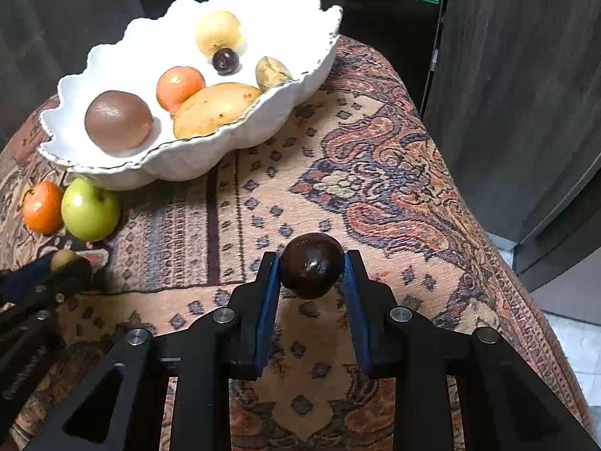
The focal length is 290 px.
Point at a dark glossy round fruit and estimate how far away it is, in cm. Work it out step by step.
Location: (312, 257)
Edge pixels: (291, 290), (331, 237)
Apparent size = √((331 - 291)² + (290 - 237)²) = 66 px
True size ≈ 2.7 cm
Distance from the camera = focal length × true size / apparent size = 290 × 2.7 / 66 = 11.9 cm
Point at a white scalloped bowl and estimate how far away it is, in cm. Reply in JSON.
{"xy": [291, 30], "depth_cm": 26.6}
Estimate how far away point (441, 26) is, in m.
0.309
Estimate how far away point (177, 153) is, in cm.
13.6
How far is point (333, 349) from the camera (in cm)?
13.0
